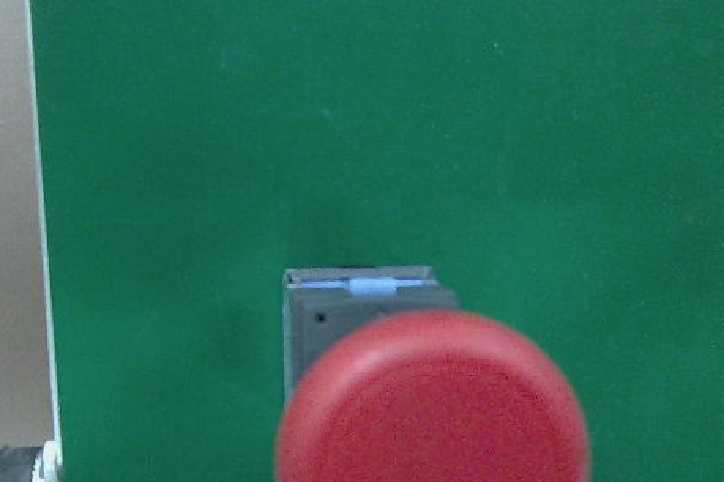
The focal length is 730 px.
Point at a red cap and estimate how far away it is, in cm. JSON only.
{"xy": [431, 465], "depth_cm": 10.0}
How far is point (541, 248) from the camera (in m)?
0.158
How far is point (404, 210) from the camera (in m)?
0.157
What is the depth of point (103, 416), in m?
0.160
